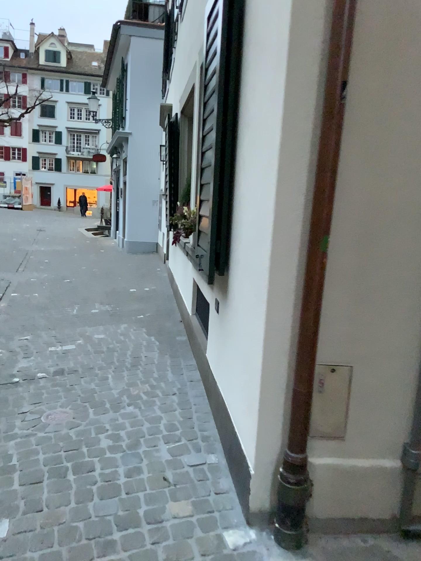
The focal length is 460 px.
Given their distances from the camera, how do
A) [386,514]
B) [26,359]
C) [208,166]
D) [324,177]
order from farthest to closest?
1. [26,359]
2. [208,166]
3. [386,514]
4. [324,177]

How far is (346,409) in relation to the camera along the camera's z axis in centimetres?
175

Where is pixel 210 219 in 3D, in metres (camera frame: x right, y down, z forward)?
(0.00, -0.29, 2.42)

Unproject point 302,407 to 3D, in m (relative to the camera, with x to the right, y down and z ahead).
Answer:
(0.34, 0.49, 1.71)

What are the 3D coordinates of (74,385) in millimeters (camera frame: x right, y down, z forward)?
(-915, 754, 3143)

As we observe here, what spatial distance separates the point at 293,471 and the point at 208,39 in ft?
6.59

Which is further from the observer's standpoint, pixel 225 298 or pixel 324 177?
pixel 225 298

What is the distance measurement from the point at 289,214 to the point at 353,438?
0.89 metres

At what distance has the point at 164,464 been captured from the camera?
2.24 metres

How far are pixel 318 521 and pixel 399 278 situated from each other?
99 centimetres

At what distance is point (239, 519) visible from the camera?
186 cm

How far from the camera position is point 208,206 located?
2463mm

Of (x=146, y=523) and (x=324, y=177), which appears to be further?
(x=146, y=523)

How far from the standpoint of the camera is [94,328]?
441cm

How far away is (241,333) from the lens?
2.10 meters

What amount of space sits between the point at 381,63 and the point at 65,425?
2.32m

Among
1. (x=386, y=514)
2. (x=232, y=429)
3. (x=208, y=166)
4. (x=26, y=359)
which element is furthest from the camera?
(x=26, y=359)

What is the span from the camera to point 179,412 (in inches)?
110

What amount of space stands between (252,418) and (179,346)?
2115mm

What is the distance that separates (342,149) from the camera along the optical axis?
5.20 ft

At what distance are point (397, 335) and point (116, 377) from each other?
2146 millimetres

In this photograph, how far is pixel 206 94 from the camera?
2.39m

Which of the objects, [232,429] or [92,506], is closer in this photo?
[92,506]
